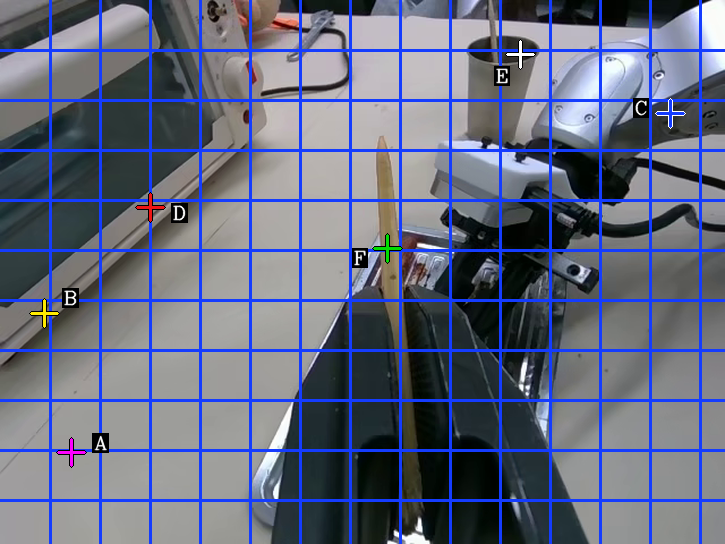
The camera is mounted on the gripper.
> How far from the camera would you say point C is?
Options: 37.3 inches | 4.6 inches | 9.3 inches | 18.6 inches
9.3 inches
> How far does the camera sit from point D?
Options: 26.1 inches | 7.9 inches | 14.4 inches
14.4 inches
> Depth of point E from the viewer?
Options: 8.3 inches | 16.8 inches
16.8 inches
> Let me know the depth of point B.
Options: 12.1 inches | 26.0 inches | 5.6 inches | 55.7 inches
12.1 inches
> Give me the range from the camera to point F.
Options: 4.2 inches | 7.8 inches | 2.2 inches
4.2 inches
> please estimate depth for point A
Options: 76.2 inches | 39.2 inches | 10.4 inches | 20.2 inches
10.4 inches
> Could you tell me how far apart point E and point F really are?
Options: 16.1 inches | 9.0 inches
16.1 inches
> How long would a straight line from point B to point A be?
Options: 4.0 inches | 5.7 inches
4.0 inches
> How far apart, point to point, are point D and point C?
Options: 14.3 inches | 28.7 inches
14.3 inches
